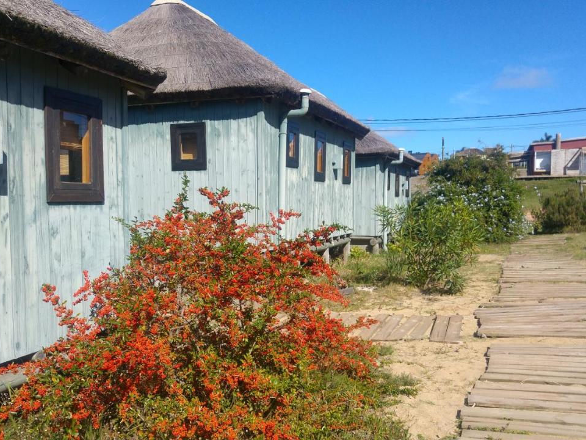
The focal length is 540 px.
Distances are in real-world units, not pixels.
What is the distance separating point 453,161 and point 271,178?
461 inches

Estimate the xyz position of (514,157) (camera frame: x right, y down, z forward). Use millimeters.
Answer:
(22679, -6377, 57457)

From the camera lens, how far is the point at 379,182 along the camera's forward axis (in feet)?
53.7

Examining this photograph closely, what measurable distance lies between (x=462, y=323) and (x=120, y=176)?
15.4 feet

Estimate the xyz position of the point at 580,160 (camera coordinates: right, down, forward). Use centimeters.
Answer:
(2487, -517, 4893)

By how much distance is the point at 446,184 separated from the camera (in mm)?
18387

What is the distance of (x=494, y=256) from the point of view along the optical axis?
14.4 m

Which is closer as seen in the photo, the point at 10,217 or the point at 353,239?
the point at 10,217

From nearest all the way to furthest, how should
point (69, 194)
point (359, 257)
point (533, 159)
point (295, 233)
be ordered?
point (69, 194) < point (295, 233) < point (359, 257) < point (533, 159)

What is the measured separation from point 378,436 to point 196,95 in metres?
5.90

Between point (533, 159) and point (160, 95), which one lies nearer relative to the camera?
point (160, 95)

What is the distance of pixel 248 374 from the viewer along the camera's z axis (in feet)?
12.0

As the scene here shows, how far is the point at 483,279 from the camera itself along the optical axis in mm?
10810

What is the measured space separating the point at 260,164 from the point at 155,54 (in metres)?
2.70

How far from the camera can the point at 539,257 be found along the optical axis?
13.5 meters

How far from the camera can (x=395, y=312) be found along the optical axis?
8.01 meters

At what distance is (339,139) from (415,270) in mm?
4102

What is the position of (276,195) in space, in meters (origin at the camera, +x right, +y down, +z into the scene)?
(-0.27, -0.41, 8.92)

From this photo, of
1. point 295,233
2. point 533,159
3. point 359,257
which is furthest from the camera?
point 533,159

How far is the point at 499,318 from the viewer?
24.0 feet

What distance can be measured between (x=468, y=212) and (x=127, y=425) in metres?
8.94

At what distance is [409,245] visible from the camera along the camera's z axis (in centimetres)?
949

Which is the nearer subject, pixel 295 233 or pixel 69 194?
pixel 69 194
